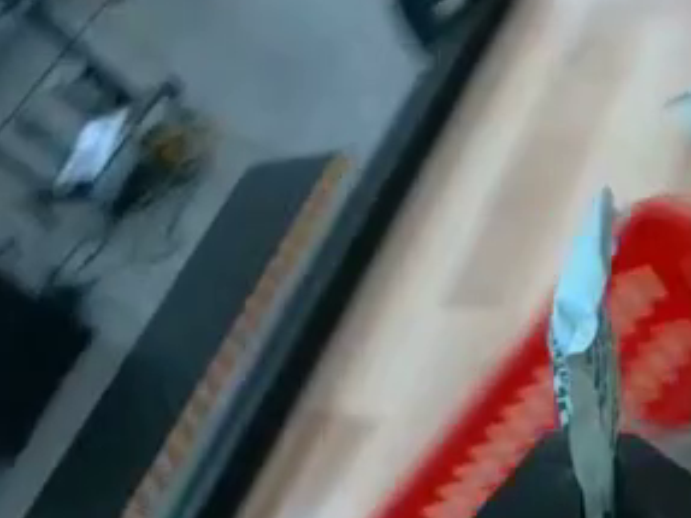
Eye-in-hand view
Of the surface at (328, 198) and the surface at (497, 20), the one sitting further away is the surface at (328, 198).
The surface at (80, 6) has a depth from the camera of 428 centimetres.
The surface at (591, 138) and the surface at (75, 458) differ in depth, and the closer of them is the surface at (591, 138).
As the crow flies, the surface at (497, 20) to the surface at (591, 138) is 13 centimetres.
In this image, the depth of the surface at (143, 316) is roughly 238 centimetres.
